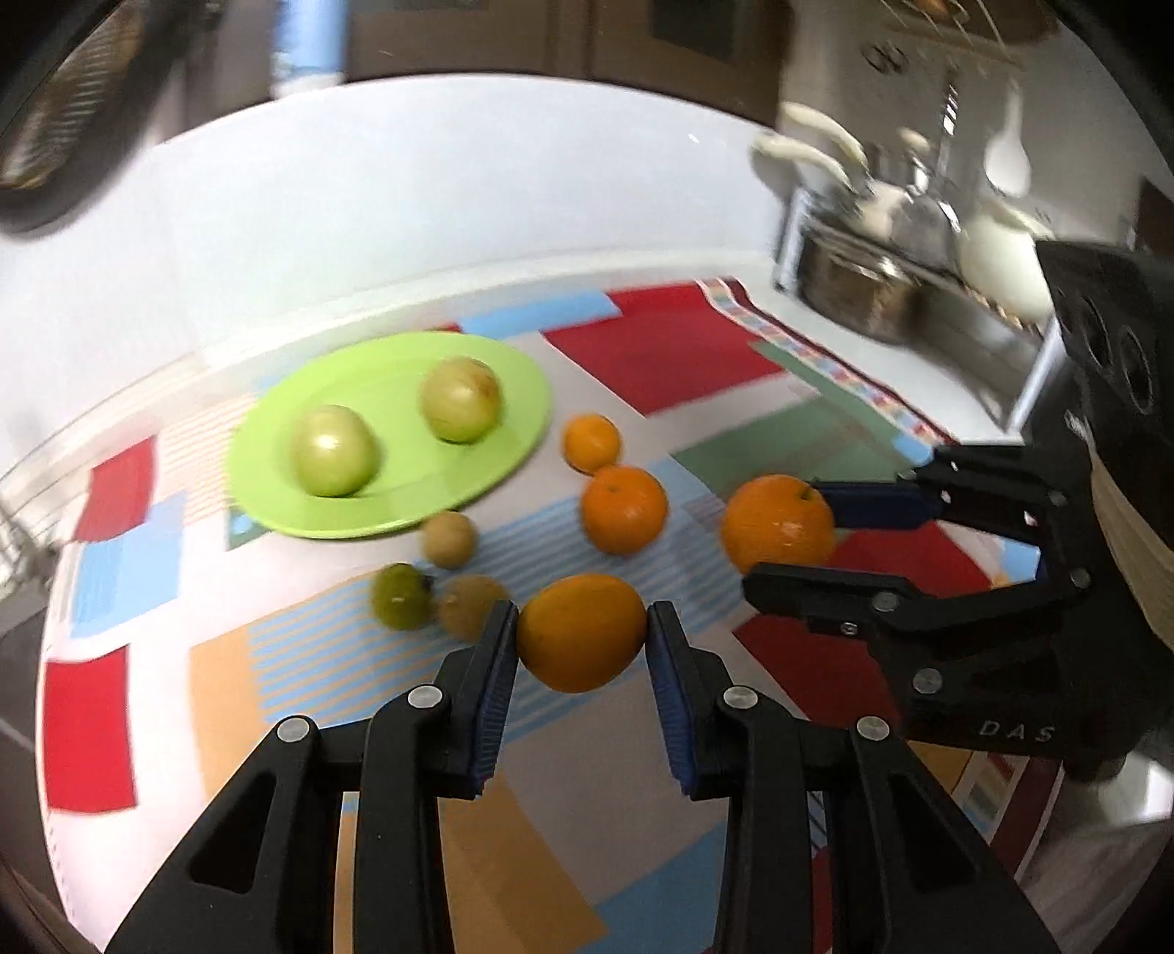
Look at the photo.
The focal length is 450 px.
A grasp on the orange near (x=580, y=630) requires a jaw opening of about 3.6 cm.
Of the green plate near (x=425, y=475) and the metal pot near (x=862, y=289), nearest the camera position is the green plate.
